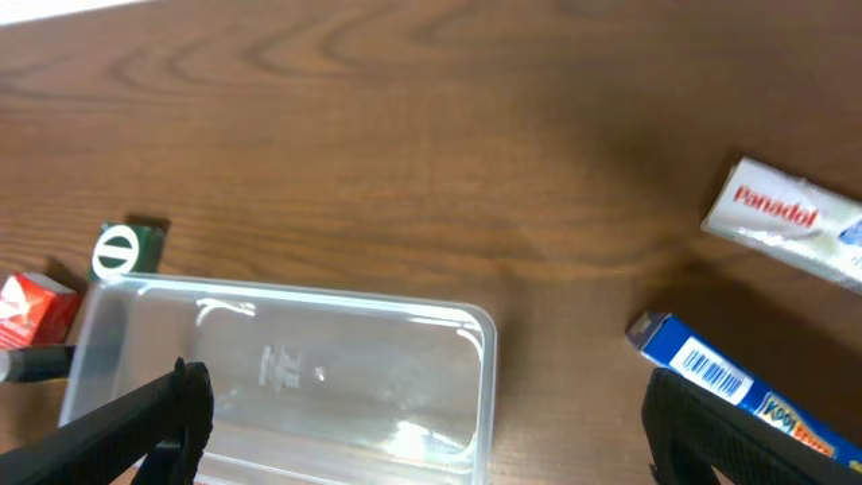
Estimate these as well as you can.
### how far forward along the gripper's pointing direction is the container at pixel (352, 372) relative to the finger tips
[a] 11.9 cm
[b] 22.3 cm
b

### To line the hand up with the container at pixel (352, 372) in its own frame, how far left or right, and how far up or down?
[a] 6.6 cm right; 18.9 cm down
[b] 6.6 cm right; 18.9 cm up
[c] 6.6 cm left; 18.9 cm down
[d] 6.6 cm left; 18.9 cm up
c

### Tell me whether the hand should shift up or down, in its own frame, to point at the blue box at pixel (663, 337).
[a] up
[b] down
b

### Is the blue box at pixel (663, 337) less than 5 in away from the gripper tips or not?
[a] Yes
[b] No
b

